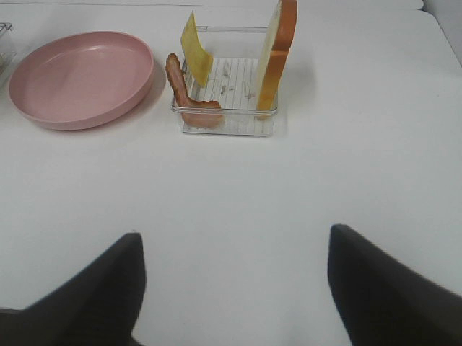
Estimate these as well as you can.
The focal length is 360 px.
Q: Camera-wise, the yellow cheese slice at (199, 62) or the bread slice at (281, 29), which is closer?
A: The bread slice
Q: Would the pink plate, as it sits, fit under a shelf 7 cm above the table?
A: Yes
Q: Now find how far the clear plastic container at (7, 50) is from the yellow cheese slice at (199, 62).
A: Around 33.5 cm
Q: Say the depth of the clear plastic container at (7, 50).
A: Around 60.9 cm
